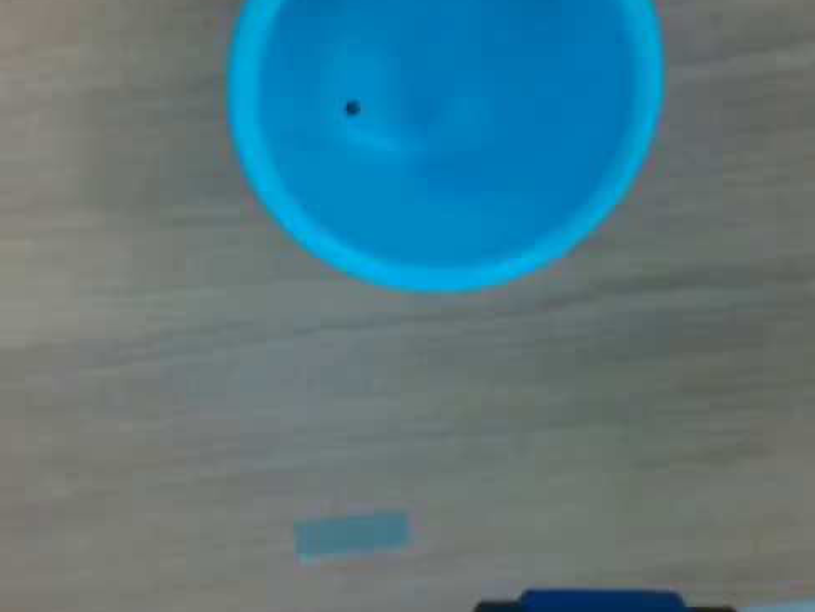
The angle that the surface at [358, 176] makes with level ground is 90°.
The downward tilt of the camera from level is 58°.
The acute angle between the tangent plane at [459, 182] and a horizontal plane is 89°.
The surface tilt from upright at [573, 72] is 7°.
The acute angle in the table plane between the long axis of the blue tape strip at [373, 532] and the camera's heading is 86°.
